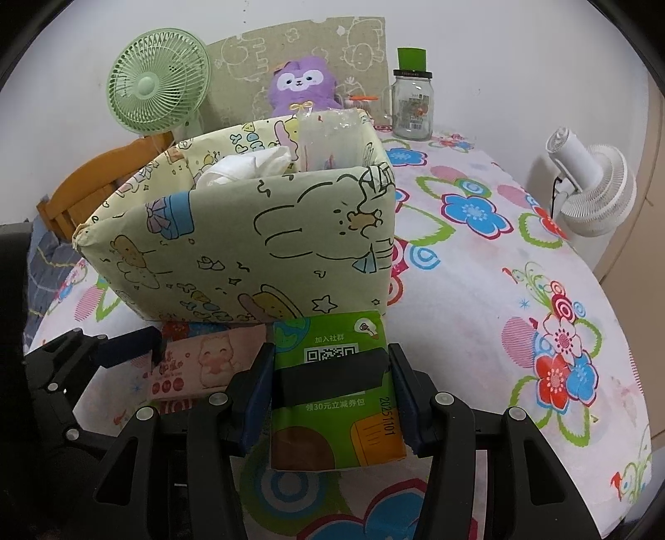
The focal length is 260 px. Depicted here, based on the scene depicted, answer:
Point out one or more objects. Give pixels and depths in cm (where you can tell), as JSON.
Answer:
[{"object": "fabric storage box", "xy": [266, 233], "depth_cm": 10.1}, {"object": "green tissue pack", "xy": [333, 416], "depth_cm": 8.9}, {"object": "bench", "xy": [478, 299], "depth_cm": 15.8}, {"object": "clear plastic packet", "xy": [328, 137]}, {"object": "purple plush toy", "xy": [301, 85], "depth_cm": 36.9}]

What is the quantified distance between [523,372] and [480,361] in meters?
0.033

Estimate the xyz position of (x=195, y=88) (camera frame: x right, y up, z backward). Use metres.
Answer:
(-0.226, 0.331, -0.290)

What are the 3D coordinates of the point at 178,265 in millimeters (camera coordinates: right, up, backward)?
(-78, 10, -115)

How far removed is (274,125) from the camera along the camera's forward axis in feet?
0.627

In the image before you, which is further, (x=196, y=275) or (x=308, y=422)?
(x=196, y=275)

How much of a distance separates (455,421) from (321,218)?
85mm

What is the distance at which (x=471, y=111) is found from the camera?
44.4 centimetres

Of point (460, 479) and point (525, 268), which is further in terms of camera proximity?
point (525, 268)

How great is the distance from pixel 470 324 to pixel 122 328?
27.9cm

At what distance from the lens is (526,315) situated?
14.3cm

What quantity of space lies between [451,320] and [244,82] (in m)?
0.627

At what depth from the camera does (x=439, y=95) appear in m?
0.431

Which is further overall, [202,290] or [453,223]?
[453,223]

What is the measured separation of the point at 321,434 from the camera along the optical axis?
3.34 inches

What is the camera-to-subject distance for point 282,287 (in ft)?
0.418

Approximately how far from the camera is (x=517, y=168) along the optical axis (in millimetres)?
528

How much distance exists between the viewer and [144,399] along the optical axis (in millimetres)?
128
